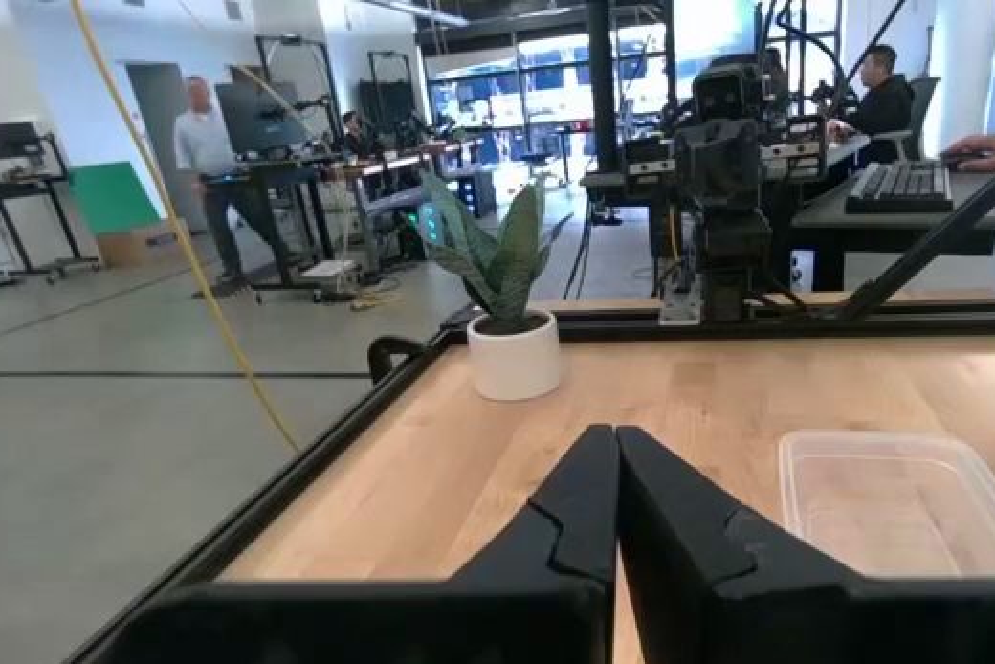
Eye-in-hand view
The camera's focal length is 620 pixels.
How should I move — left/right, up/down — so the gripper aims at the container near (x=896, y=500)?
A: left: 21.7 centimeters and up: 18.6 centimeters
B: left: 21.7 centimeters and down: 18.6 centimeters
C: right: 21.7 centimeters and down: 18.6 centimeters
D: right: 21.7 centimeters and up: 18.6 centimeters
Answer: C
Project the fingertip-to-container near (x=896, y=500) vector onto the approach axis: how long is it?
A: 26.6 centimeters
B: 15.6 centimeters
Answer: A
